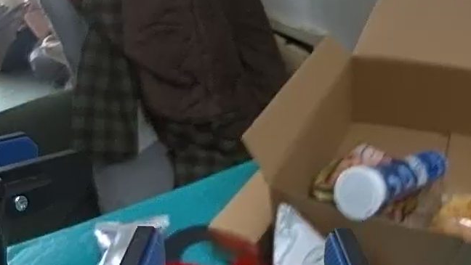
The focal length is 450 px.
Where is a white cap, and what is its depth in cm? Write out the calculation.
Pixel: (360, 189)
Opposite edges: (360, 165), (360, 220)
Size in pixels = 220 - 165 = 55 px
Real size ≈ 3.5 cm
Distance from the camera = focal length * real size / size in pixels = 450 * 3.5 / 55 = 28.6 cm
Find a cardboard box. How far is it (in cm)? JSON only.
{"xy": [449, 67], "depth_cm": 43.3}
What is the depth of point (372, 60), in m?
0.470
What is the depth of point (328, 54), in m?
0.444
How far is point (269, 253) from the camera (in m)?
0.347
